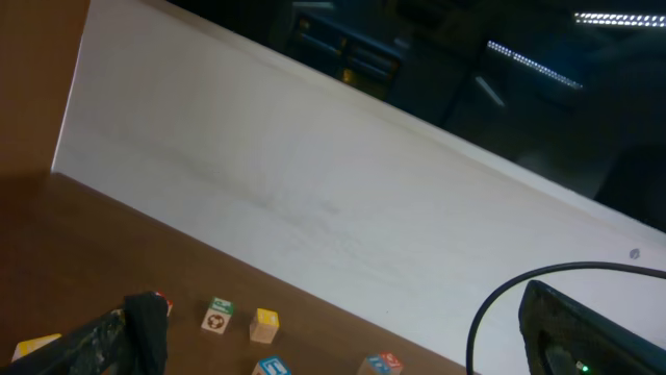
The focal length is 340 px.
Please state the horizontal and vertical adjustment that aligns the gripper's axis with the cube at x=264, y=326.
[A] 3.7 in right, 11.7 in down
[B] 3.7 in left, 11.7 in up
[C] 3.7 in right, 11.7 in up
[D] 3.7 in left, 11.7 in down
D
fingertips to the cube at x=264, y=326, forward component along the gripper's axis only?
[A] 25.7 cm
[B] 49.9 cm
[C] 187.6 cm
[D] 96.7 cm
A
